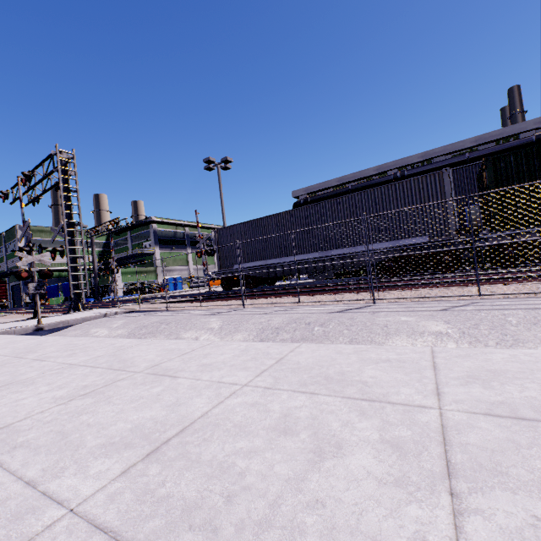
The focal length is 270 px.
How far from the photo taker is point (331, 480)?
3.66 feet

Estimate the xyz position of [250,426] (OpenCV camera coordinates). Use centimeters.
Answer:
(-12, 92, 159)

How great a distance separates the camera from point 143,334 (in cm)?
745

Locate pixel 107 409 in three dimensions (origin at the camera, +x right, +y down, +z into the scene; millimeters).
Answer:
(-1225, 1047, 2037)

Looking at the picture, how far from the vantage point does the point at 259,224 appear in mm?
15117

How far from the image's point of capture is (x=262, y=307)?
8.90 m

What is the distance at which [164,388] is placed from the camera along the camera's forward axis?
2.33 metres

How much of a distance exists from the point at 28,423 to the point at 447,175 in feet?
41.4

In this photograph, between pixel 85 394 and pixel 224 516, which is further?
pixel 85 394

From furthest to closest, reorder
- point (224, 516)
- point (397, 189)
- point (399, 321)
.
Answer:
point (397, 189) > point (399, 321) > point (224, 516)

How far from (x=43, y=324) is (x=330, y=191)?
26787 millimetres

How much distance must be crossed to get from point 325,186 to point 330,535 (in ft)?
104

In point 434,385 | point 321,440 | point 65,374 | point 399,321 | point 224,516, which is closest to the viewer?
point 224,516

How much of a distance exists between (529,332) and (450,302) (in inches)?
82.5

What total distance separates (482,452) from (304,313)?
5463 mm

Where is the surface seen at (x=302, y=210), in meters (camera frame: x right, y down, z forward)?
(1.59, -3.04, 13.61)

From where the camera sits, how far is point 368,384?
6.47ft

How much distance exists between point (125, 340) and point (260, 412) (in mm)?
4018

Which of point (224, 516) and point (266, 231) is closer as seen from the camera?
point (224, 516)

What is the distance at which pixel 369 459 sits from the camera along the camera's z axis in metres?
1.21

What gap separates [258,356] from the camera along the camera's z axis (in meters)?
2.97

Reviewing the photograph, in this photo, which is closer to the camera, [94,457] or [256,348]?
[94,457]

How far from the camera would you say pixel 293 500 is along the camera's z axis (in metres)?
1.04
